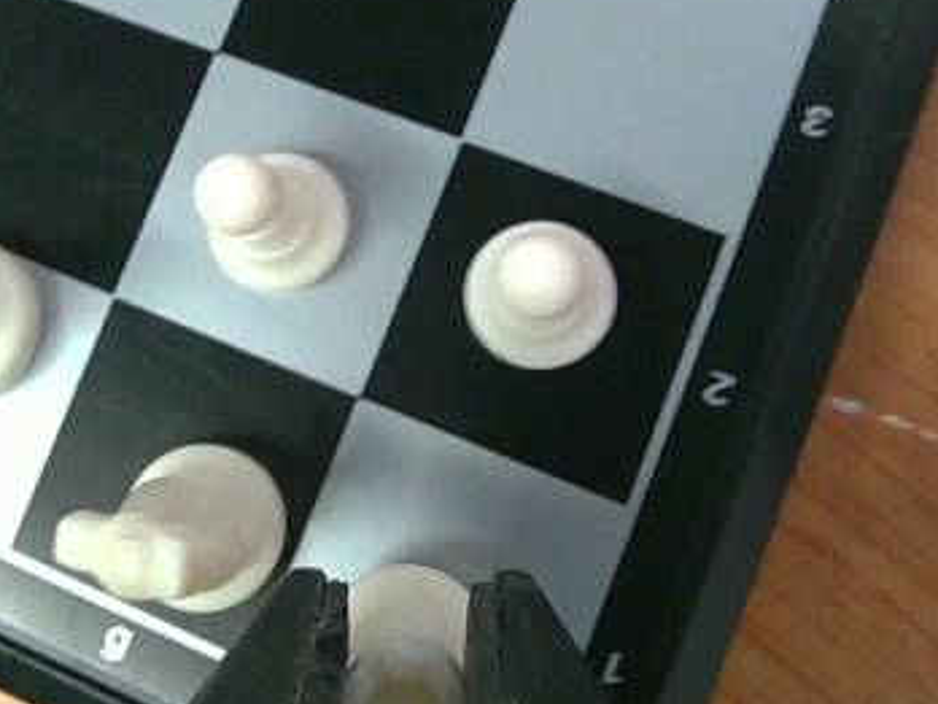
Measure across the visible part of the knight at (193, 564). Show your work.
Actual size ≈ 1.7 cm
Edge pixels: (139, 479), (223, 611)
Size in pixels = √((223 − 139)² + (611 − 479)²) = 156 px
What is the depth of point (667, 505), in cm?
11.3
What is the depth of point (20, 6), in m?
0.131
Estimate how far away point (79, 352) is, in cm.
12.3
